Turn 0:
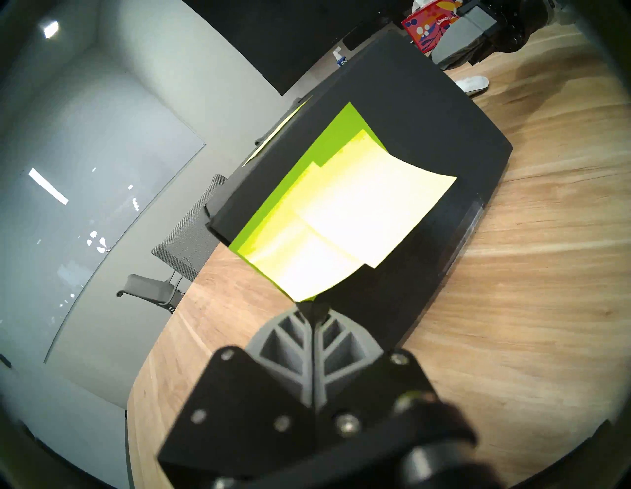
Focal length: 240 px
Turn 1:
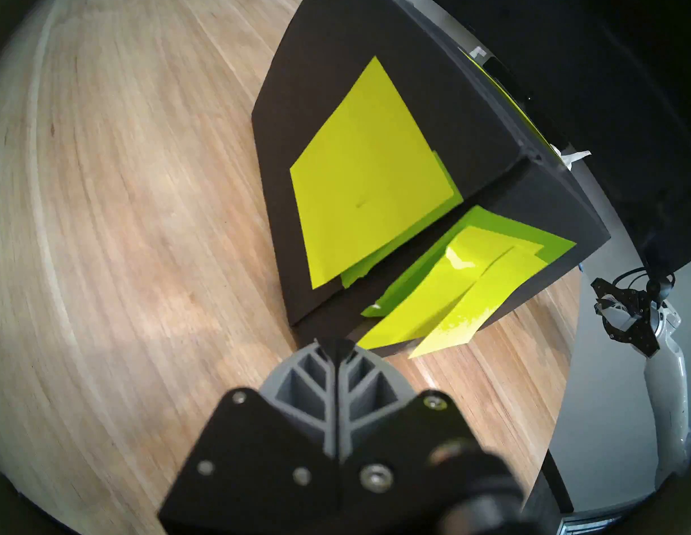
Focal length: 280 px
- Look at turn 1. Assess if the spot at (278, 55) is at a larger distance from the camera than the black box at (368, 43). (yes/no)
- Yes
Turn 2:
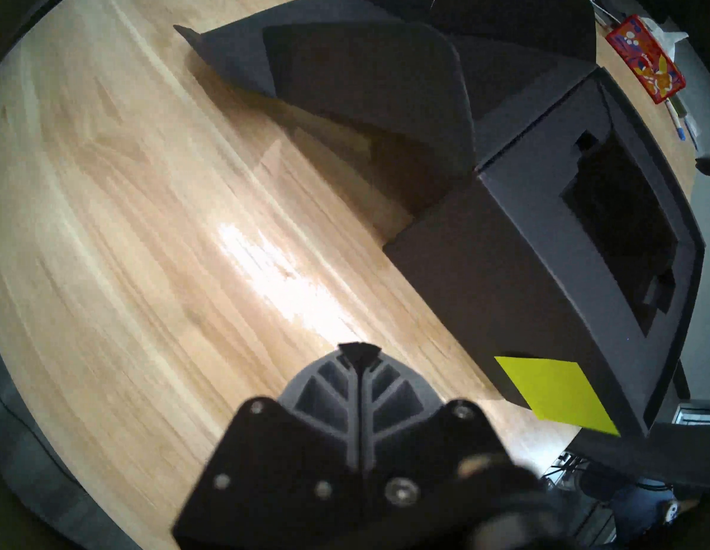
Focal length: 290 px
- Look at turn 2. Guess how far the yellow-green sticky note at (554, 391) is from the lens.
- 20.6 cm
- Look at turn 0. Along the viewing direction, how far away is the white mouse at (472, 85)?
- 31.3 cm
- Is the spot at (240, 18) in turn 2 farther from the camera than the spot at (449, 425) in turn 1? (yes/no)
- Yes
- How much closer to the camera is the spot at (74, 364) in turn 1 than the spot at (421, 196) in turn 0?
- 5.4 cm
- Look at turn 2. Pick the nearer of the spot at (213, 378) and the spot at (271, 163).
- The spot at (213, 378)
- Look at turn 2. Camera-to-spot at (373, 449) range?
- 6.5 cm
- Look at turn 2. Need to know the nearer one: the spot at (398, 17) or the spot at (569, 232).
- The spot at (569, 232)
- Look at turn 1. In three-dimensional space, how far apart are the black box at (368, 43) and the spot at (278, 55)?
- 12.4 cm
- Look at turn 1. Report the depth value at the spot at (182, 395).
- 12.6 cm
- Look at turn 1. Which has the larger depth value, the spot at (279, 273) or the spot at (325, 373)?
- The spot at (279, 273)
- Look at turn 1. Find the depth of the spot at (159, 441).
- 11.1 cm
